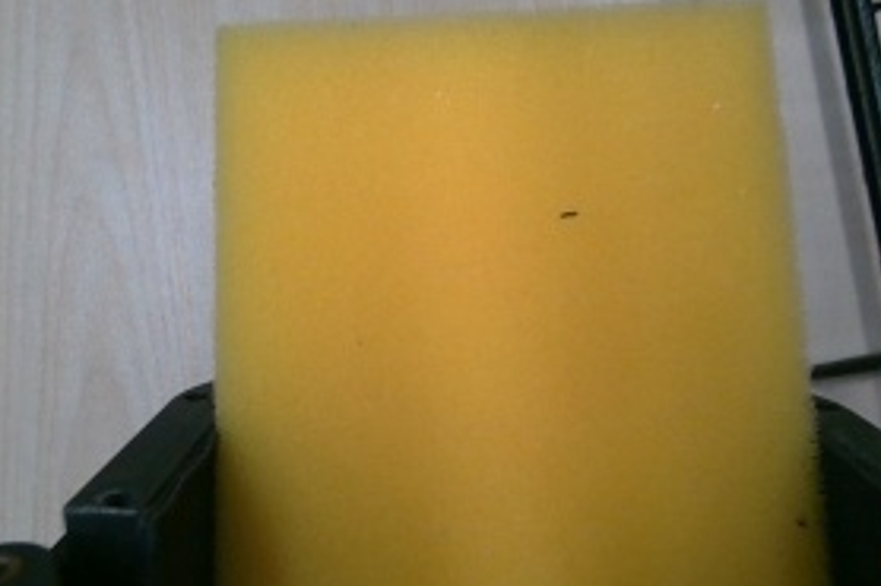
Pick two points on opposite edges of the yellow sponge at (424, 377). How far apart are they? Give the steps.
Actual size ≈ 5.9 cm
Opposite edges: (217, 380), (803, 374)
Apparent size = sqrt((803 - 217)^2 + (380 - 374)^2) = 586 px
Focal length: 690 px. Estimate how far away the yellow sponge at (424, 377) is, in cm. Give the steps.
Depth = focal length * actual size / apparent size = 690 * 5.9 / 586 = 6.9 cm
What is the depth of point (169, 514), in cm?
6.2
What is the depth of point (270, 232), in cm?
7.0
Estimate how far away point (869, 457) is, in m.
0.067
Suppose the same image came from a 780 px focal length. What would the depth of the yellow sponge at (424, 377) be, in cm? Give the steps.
Depth = focal length * actual size / apparent size = 780 * 5.9 / 586 = 7.9 cm
